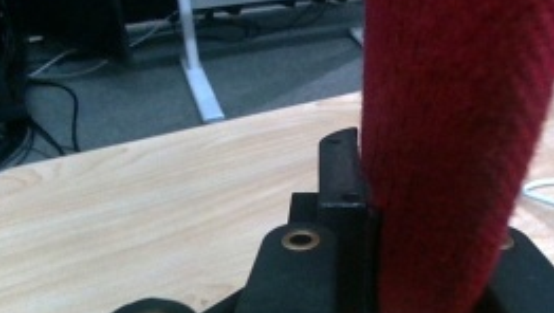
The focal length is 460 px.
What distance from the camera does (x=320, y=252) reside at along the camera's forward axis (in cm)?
7.1

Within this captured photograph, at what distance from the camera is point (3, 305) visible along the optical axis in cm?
32.2

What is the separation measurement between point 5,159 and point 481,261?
1.560 meters

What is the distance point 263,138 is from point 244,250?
14.0cm

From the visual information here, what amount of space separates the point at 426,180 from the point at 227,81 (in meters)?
1.701

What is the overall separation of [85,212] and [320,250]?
35.2 cm

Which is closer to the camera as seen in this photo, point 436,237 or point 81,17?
point 436,237

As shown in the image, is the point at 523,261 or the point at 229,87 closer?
the point at 523,261

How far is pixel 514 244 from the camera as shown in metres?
0.073

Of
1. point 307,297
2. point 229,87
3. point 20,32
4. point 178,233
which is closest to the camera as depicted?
point 307,297

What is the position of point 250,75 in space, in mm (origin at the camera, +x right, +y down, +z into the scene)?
(-95, -309, 1763)

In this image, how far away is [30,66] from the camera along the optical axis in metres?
1.816

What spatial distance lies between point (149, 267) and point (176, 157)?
12.6 centimetres

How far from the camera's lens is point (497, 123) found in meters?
0.053

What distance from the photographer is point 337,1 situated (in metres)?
2.295

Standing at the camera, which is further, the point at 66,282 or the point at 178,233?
the point at 178,233

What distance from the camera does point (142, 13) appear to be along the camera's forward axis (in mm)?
2001

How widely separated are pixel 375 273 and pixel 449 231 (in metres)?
0.022

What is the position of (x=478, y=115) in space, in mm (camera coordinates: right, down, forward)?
(25, -5, 54)

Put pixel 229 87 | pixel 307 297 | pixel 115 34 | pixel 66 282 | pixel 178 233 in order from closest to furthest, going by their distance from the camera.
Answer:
pixel 307 297 → pixel 66 282 → pixel 178 233 → pixel 115 34 → pixel 229 87

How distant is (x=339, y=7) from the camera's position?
2.274m

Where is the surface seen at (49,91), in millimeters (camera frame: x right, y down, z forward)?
(-786, -226, 1692)

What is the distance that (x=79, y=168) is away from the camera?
0.429 meters
